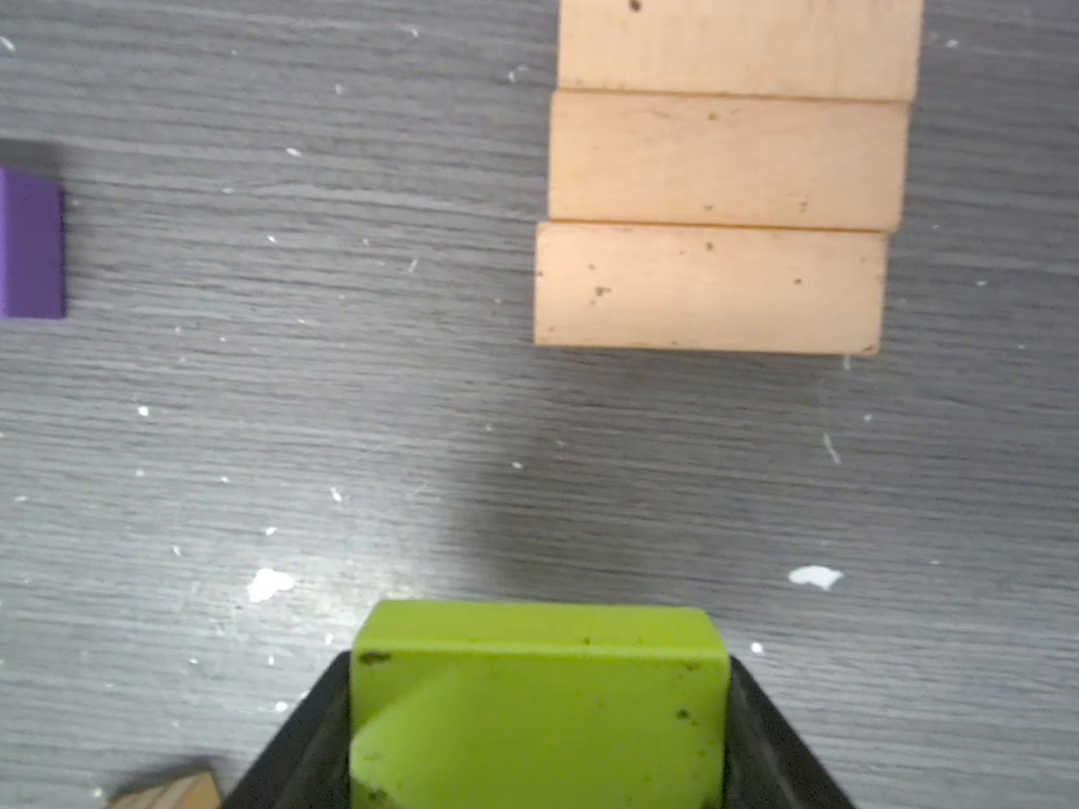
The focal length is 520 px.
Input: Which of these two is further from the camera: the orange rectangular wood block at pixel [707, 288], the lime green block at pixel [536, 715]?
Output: The orange rectangular wood block
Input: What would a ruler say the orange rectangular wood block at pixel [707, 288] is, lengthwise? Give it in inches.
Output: 2.9 in
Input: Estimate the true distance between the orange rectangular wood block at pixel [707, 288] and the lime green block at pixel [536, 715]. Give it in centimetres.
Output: 8.1 cm
